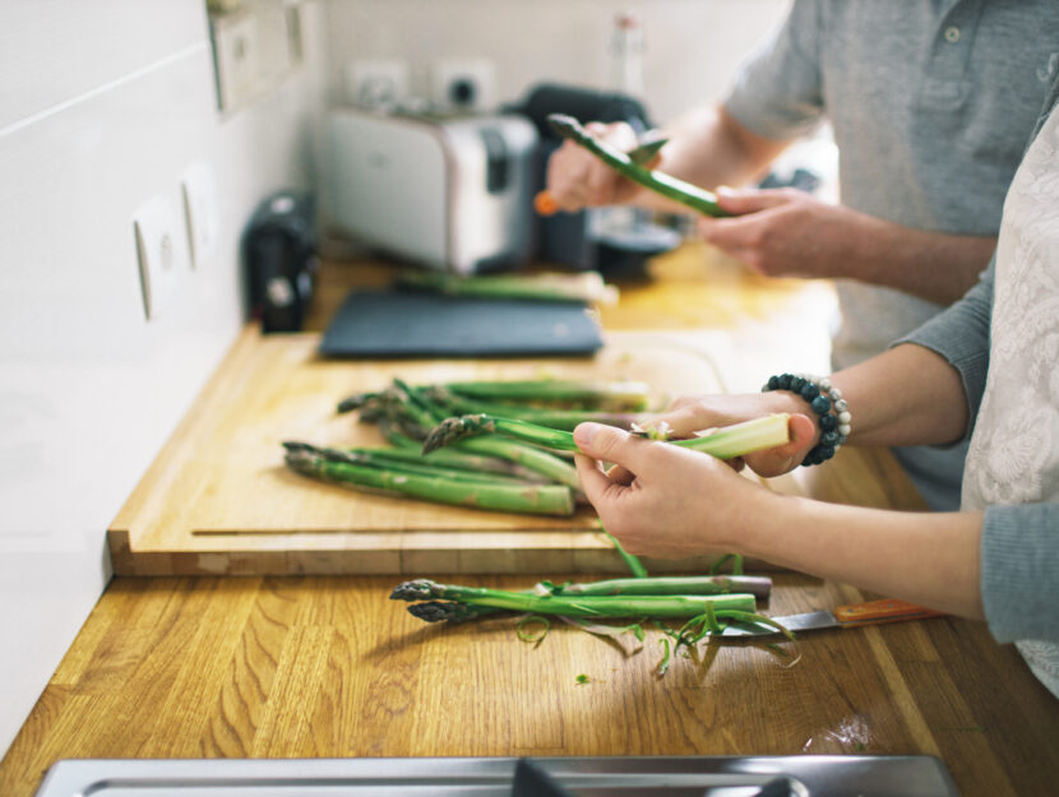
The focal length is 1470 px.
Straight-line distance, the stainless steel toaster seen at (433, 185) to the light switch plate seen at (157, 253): 0.422 m.
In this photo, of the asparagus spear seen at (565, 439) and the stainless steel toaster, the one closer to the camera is the asparagus spear.
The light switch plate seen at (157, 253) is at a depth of 1.042 m.
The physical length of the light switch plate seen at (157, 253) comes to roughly 0.085 m.
